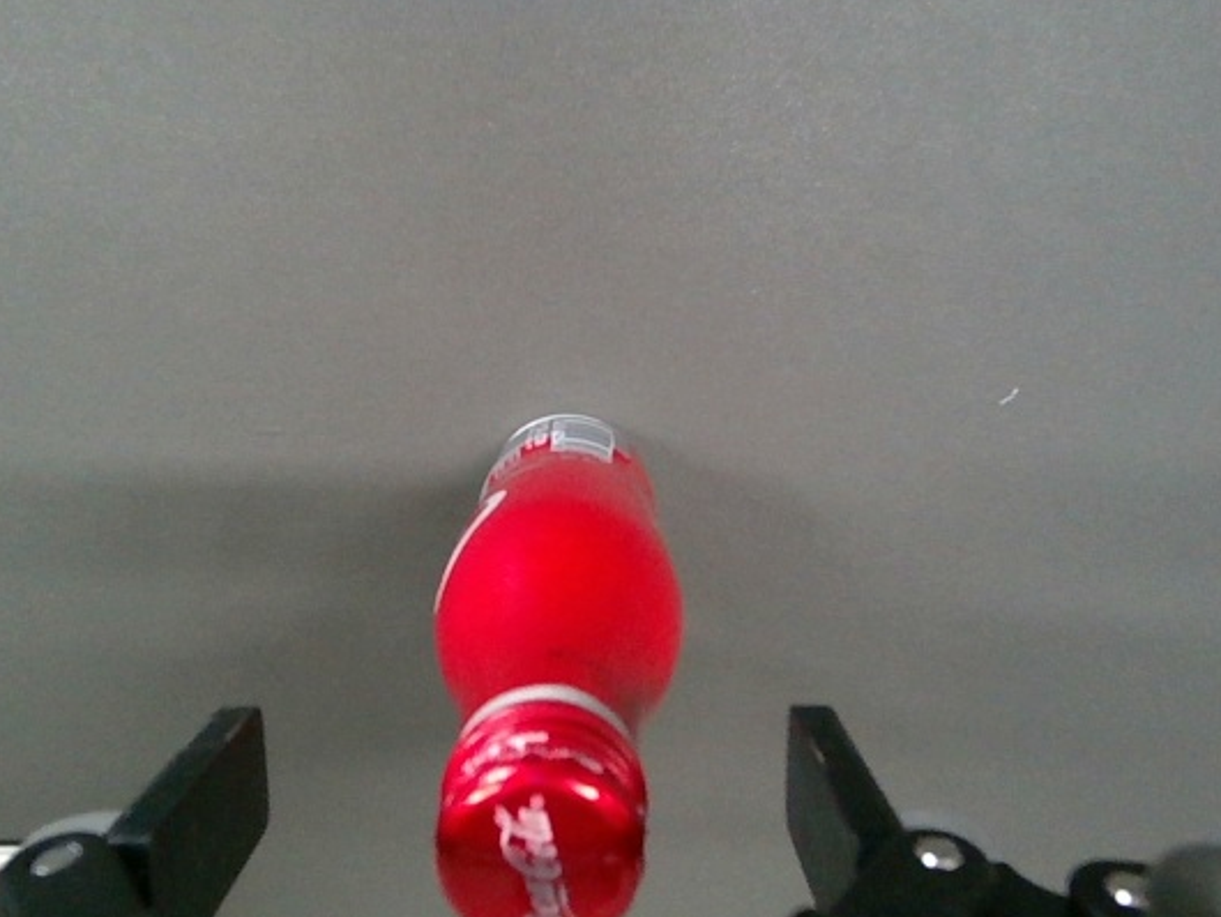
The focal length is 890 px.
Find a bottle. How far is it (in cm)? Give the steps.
Location: (558, 623)
Endpoints: (448, 683), (666, 683)
Span in the image = 666 - 448 = 218 px
Real span ~ 3.8 cm
Distance = focal length * real span / span in the image = 890 * 3.8 / 218 = 15.5 cm
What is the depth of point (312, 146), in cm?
26.7
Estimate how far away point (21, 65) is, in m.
0.263
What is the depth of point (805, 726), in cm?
12.8
